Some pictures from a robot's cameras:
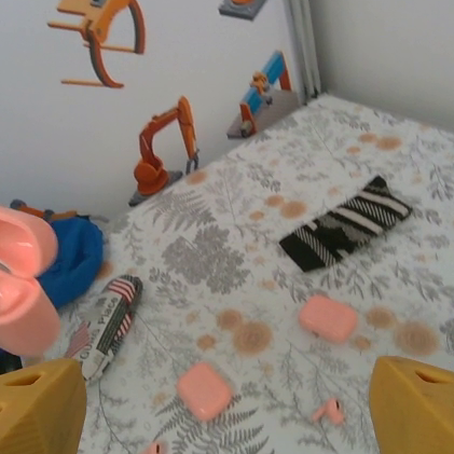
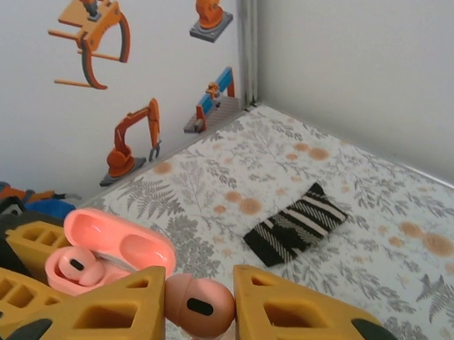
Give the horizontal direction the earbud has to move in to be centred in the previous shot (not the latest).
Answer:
left
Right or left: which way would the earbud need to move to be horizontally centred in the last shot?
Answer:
right
